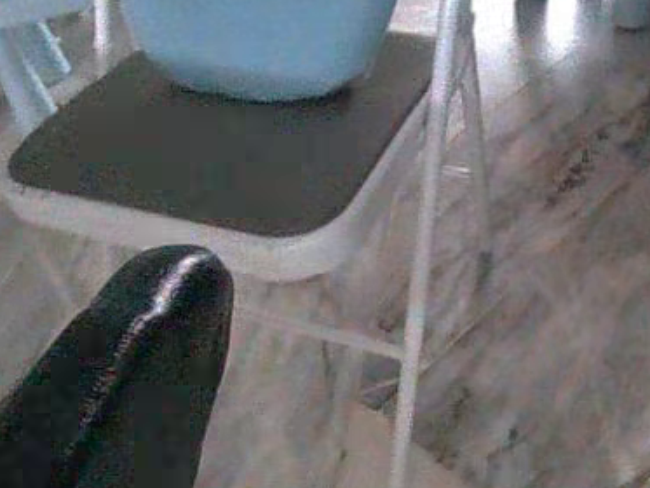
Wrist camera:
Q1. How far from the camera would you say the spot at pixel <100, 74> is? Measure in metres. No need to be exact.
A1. ~0.80 metres

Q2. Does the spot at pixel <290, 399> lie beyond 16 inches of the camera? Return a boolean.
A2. true

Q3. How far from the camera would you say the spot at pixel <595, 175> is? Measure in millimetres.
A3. ~1081 millimetres

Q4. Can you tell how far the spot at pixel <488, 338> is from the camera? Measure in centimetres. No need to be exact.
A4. ~91 centimetres

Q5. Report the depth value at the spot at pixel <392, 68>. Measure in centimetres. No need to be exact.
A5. ~70 centimetres

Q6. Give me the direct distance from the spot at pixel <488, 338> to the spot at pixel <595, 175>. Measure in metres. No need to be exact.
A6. ~0.36 metres

